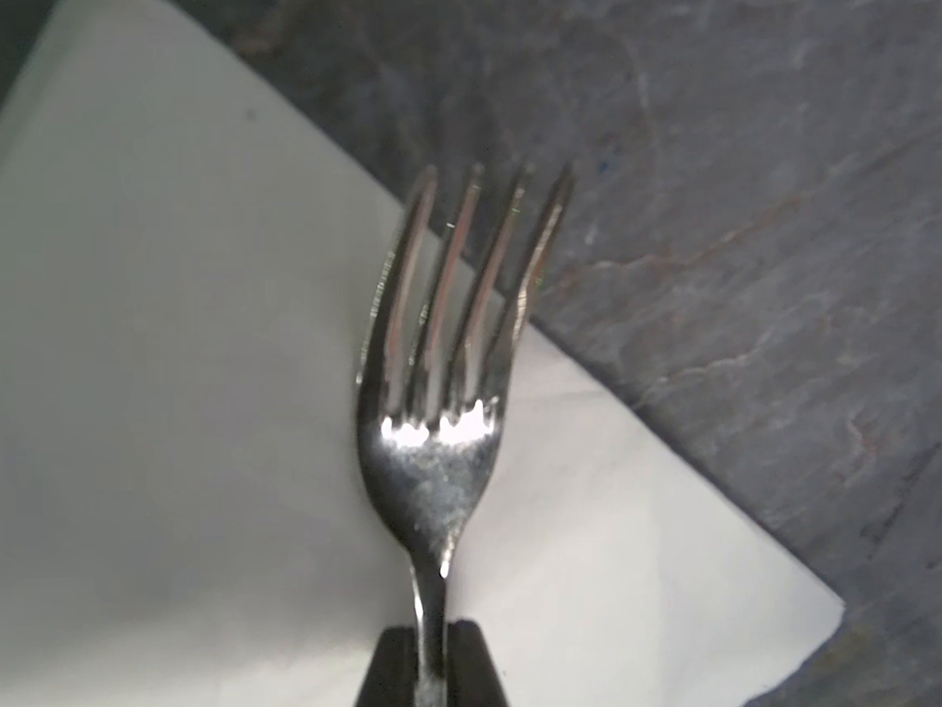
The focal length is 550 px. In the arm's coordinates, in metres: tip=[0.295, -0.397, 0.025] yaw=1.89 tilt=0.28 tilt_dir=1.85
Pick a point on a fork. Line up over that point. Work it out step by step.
Fork: at (434, 395)
Going straight down, the gripper lands at: (400, 622)
Error right in the picture ≈ 0.004 m
Error up in the picture ≈ 0.048 m
Picture right, in the arm's axes = (cos(yaw), sin(yaw)) = (cos(1.89), sin(1.89)) = (-0.314, 0.949)
Picture up, in the arm's axes = (-sin(yaw), cos(yaw)) = (-0.949, -0.314)
Move = error right × picture right + error up × picture up = 0.004 × (-0.314, 0.949) + 0.048 × (-0.949, -0.314) = (-0.047, -0.011) m
Target = tip + move = (0.295, -0.397) + (-0.047, -0.011) = (0.248, -0.408) m
Distance to move = √((-0.047)² + (-0.011)²) = 0.048 m
Lined up before the move (within 0.02 m)? 0.048 ≥ 0.02, so no
